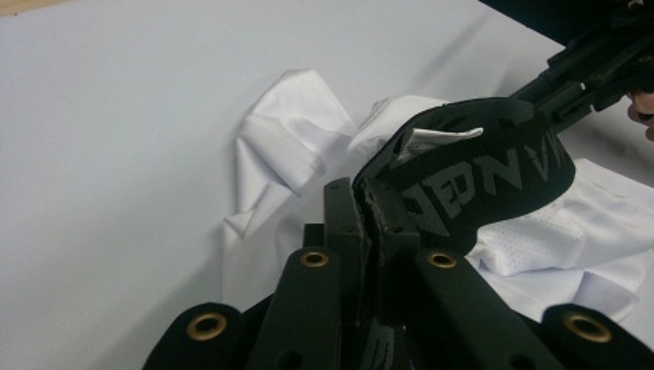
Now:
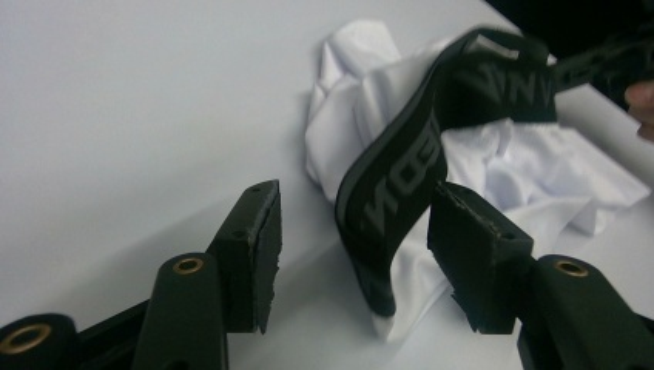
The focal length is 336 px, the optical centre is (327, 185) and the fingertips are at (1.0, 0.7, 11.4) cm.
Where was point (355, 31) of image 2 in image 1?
[278, 98]
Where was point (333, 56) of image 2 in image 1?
[251, 154]
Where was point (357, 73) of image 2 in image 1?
[286, 178]
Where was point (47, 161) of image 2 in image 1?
out of view
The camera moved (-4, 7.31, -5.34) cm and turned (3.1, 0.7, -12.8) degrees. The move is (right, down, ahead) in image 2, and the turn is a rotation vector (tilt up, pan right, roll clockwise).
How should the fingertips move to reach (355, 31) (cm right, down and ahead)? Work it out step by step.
Same point in image 1: (278, 98)
Lens distortion: small
Corrected for the turn = (278, 98) rotated by (-3.1, -0.7, 12.8) degrees = (293, 108)
Parallax in y = 108 - 31 = 77 px
Pixels from centre = 108 - 185 = -77 px
Depth = (focal length · move down - pixels from centre · move ahead) / parallax = (336 · 7.31 - (-77) · (-5.34)) / 77 = (2456.16 - 411.18) / 77 = 2044.98 / 77 = 26.6 cm
Right of the camera = (x - centre x) · depth / focal length = (355 - 327) · 26.6 / 336 = 2.2 cm
Down from the camera = (y - centre y) · depth / focal length = (31 - 185) · 26.6 / 336 = -12.2 cm
Offset = (right, down, depth) - fingertips = (2.2, -12.2, 26.6) - (1.0, 0.7, 11.4) = (1.2, -12.9, 15.2) cm
Between the fingers? no
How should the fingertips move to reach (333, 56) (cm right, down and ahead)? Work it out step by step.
Same point in image 1: (251, 154)
Lens distortion: small
Corrected for the turn = (251, 154) rotated by (-3.1, -0.7, 12.8) degrees = (254, 156)
Parallax in y = 156 - 56 = 100 px
Pixels from centre = 156 - 185 = -29 px
Depth = (focal length · move down - pixels from centre · move ahead) / parallax = (336 · 7.31 - (-29) · (-5.34)) / 100 = (2456.16 - 154.86) / 100 = 2301.3 / 100 = 23.0 cm
Right of the camera = (x - centre x) · depth / focal length = (333 - 327) · 23.0 / 336 = 0.4 cm
Down from the camera = (y - centre y) · depth / focal length = (56 - 185) · 23.0 / 336 = -8.8 cm
Offset = (right, down, depth) - fingertips = (0.4, -8.8, 23.0) - (1.0, 0.7, 11.4) = (-0.6, -9.5, 11.6) cm
Between the fingers? no
